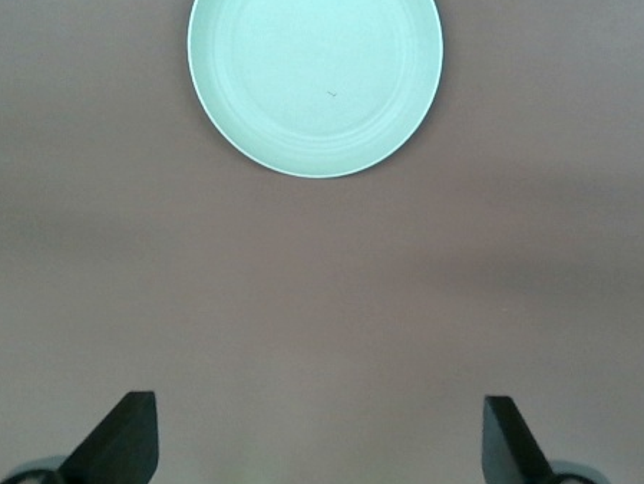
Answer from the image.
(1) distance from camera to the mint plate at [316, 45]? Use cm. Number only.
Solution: 50.1
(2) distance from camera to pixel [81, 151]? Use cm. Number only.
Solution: 55.2
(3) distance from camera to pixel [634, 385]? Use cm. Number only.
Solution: 61.4
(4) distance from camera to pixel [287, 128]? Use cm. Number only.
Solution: 52.7
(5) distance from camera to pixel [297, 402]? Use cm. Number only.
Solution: 64.3
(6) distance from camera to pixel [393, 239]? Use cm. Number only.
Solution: 56.7
